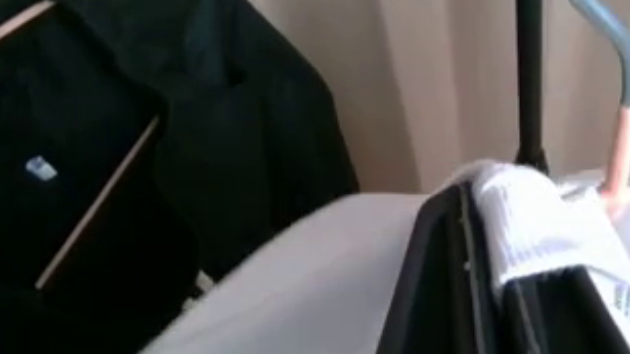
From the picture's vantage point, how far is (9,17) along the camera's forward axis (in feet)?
1.451

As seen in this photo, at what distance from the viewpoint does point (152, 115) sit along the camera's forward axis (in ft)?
1.623

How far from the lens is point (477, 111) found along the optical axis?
36.43 inches

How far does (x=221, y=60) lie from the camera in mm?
525

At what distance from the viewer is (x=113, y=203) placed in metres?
0.486

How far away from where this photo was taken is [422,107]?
34.80 inches

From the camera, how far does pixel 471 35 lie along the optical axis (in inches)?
32.38

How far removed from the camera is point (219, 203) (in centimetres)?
51.7
